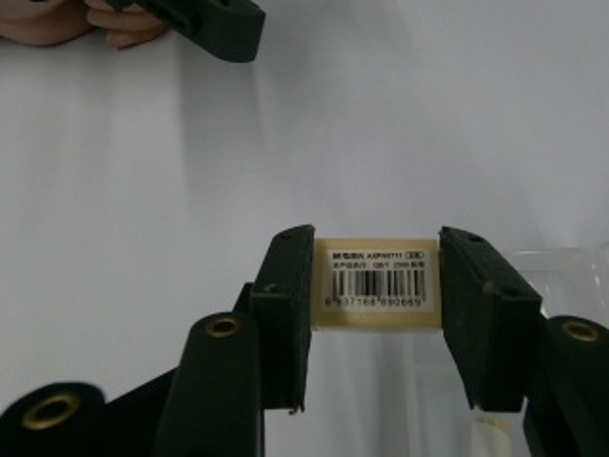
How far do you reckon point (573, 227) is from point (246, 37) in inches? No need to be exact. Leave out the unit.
6
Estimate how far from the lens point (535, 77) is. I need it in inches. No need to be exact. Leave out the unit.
8
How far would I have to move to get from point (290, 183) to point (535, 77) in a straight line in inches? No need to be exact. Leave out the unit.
6
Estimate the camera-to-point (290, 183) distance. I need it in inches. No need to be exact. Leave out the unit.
8
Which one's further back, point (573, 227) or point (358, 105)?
point (358, 105)
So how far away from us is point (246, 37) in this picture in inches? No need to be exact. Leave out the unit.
5
